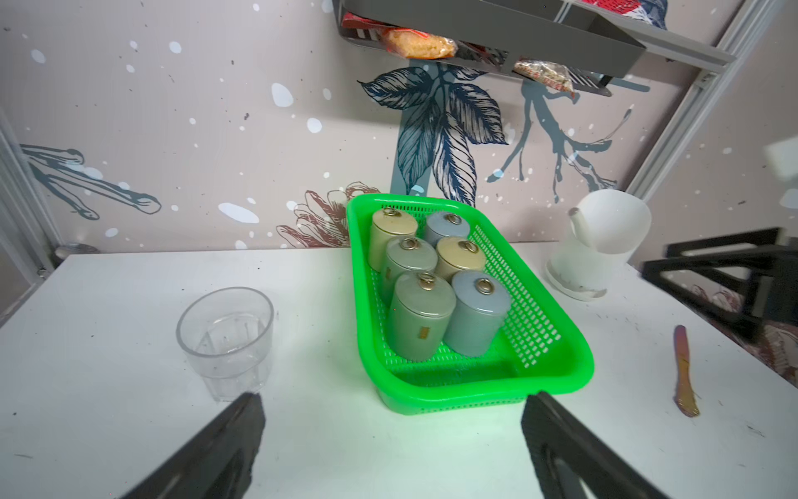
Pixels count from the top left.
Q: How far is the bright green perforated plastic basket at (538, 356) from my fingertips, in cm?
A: 33.9 cm
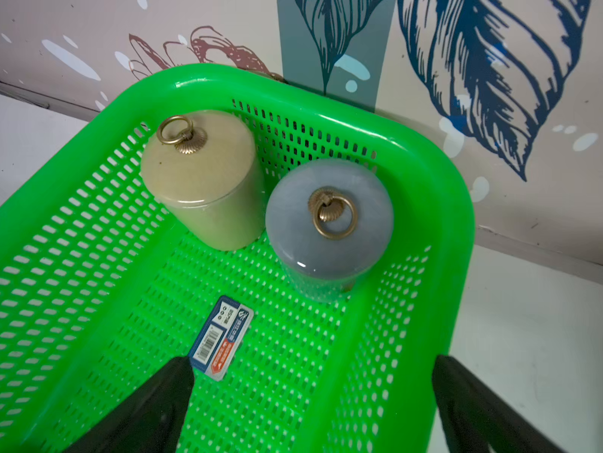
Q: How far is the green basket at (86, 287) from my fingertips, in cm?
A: 20.5 cm
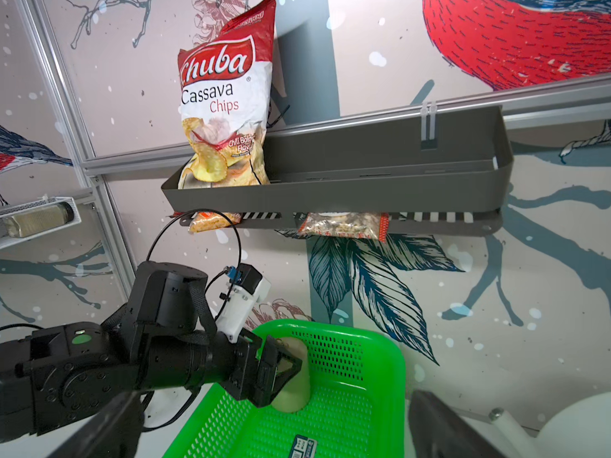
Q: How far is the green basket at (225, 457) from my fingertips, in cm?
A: 40.2 cm
